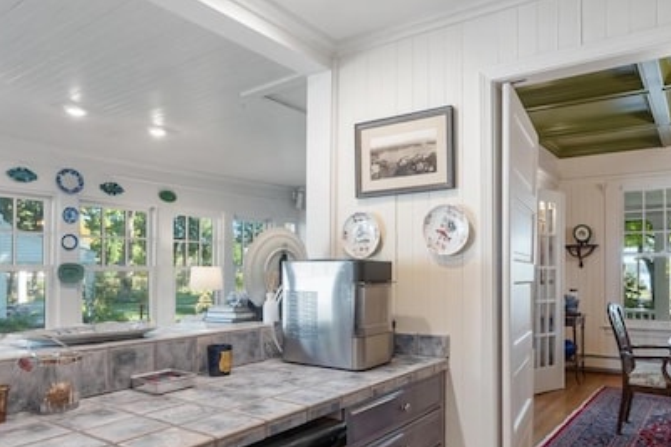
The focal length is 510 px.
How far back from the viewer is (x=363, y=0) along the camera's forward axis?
7.09ft

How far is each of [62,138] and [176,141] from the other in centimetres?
103

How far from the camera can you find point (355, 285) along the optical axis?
1.93 m

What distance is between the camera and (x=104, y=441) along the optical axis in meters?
1.18

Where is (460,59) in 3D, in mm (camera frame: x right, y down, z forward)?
(543, -691, 2207)

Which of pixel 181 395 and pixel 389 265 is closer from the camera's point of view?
pixel 181 395

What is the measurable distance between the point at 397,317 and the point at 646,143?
4573 mm

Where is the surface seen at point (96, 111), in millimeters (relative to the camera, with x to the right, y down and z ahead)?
(-1798, -831, 4193)

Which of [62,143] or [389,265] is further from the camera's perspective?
[62,143]

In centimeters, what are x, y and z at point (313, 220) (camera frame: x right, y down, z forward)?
(-10, -1, 255)

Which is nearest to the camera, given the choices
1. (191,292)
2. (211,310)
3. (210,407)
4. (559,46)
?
(210,407)

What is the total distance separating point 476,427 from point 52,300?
475cm

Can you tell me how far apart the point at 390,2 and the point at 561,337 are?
3.99 meters

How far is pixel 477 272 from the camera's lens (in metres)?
2.08

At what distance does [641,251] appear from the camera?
5.52 metres

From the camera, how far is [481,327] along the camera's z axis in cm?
204

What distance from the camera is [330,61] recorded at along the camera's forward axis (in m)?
2.56

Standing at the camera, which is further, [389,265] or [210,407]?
[389,265]

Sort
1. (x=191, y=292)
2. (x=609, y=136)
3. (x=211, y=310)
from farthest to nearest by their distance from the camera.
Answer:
(x=191, y=292), (x=609, y=136), (x=211, y=310)

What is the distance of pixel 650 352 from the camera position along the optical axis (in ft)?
17.3

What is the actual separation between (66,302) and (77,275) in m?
0.30

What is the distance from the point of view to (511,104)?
216 centimetres

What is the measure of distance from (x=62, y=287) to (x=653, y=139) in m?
6.31
